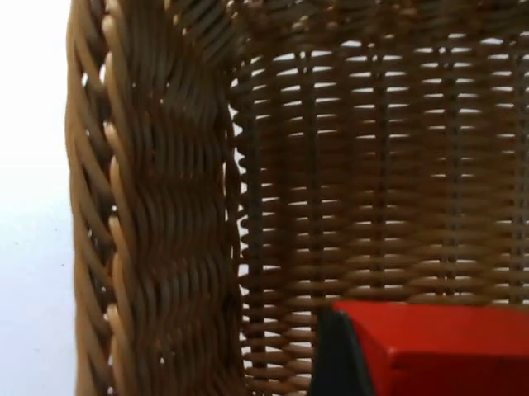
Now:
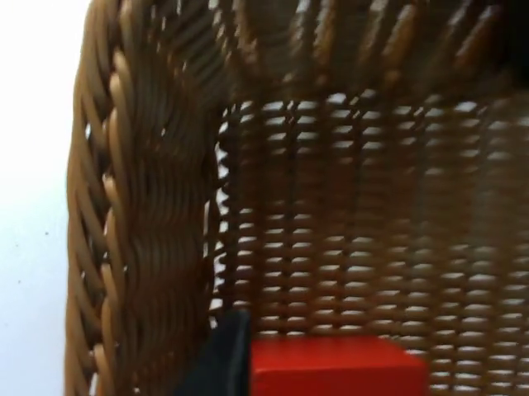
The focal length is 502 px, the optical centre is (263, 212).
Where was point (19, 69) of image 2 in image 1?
[43, 53]
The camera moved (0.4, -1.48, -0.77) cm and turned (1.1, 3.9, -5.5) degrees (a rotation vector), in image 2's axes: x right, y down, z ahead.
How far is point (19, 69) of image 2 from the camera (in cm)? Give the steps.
In image 1: (43, 53)
Lens distortion: small
Without the rotation = (43, 53) rotated by (-1.1, -3.9, 5.5) degrees = (19, 36)
Disparity in y = 36 - 69 = -33 px
Pixels from centre = 36 - 212 = -176 px
Depth = (focal length * move down - pixels from centre * move ahead) / disparity = (502 * (-1.48) - (-176) * (-0.77)) / (-33) = (-742.96 - 135.52) / (-33) = -878.48 / (-33) = 26.6 cm
